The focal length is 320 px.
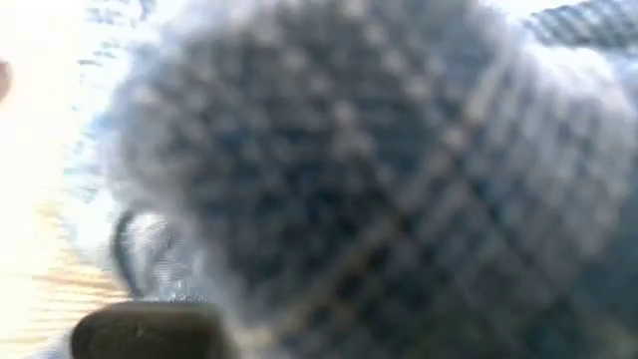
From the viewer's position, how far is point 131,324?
0.035m

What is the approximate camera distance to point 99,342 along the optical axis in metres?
0.035

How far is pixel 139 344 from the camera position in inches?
1.36
